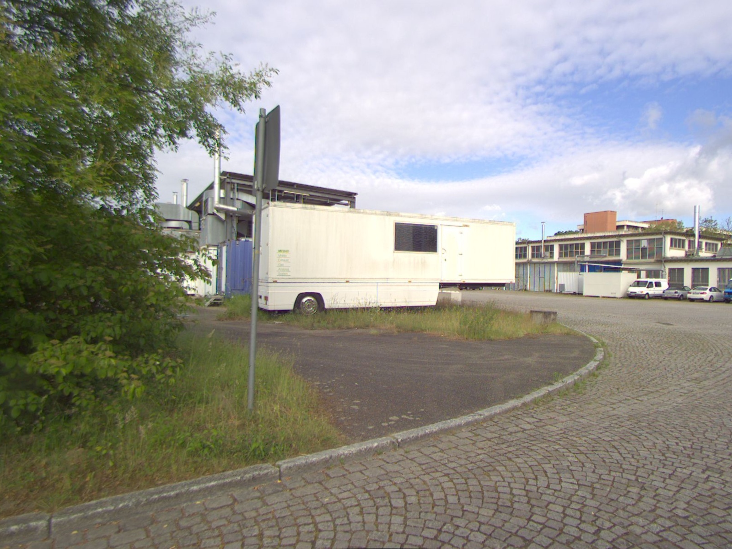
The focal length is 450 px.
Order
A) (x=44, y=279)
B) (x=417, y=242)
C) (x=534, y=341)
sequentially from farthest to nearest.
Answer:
1. (x=417, y=242)
2. (x=534, y=341)
3. (x=44, y=279)

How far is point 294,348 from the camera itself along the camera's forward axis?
28.1ft

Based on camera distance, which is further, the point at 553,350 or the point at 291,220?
the point at 291,220

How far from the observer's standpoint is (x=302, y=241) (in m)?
14.7

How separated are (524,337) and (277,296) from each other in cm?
758

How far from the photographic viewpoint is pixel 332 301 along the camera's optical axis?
49.7ft

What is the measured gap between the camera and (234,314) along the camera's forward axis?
1496 centimetres

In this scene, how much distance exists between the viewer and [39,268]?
4405 millimetres

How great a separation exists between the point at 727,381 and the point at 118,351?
859 cm

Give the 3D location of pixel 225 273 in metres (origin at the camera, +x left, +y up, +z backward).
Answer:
(6.29, 0.03, -20.57)

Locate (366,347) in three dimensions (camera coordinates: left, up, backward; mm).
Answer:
(-19, -1390, -8920)

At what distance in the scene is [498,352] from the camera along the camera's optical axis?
28.4 ft

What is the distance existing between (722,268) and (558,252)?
66.7 feet

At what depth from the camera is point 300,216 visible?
48.1ft

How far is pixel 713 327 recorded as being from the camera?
15346mm

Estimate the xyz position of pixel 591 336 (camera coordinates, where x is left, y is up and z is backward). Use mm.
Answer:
(-5872, -1534, -11453)

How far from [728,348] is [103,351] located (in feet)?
42.0

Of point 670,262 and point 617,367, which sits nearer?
point 617,367

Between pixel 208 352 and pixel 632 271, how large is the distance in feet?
172

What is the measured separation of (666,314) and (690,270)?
113 feet

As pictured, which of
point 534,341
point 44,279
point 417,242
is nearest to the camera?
point 44,279

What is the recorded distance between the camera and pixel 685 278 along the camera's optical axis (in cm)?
4766

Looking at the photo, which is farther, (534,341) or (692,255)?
(692,255)
